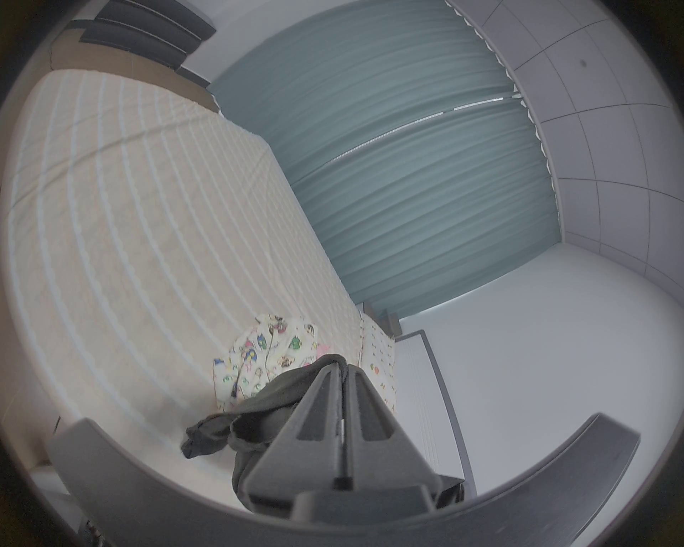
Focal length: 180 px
I'd like the distance from the camera to the spot at pixel (207, 316). Give it in cm. Number only.
36.1
What depth does the camera see the spot at pixel (274, 337) at? Give it in cm. Number only.
50.0
Of the spot at pixel (307, 327) and the spot at pixel (391, 300), which sits deeper in the scene?
spot at pixel (391, 300)
Does the spot at pixel (194, 313) or the spot at pixel (454, 318) sit farther from the camera?
spot at pixel (454, 318)
How far is the spot at pixel (479, 309) from me, looking through this camera? Give it in cm. Number only.
140.1
Estimate the real-world distance between the spot at pixel (454, 318) and the spot at pixel (391, 300). Give it in cm. Number only.
65.0
How distant is the spot at pixel (479, 309) from the spot at pixel (207, 316)? Give it in cm. Number only.
188.2
